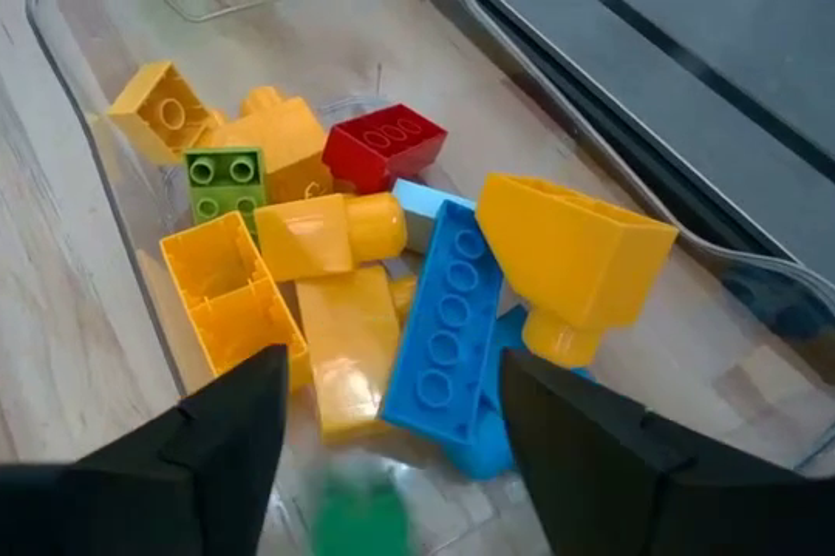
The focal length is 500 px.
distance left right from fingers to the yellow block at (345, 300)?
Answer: To line the gripper up with the yellow block at (345, 300), it needs to move 0.012 metres left.
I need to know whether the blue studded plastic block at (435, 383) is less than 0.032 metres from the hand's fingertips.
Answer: no
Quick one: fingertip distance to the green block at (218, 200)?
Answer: Distance from the fingertips to the green block at (218, 200): 0.133 metres.
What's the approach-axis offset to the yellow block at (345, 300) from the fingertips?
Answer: The approach depth from the fingertips to the yellow block at (345, 300) is about 0.092 metres.
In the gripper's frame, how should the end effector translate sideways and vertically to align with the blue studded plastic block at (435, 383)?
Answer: The sideways and vertical offset from the gripper's axis to the blue studded plastic block at (435, 383) is 0.021 metres right and 0.042 metres down.
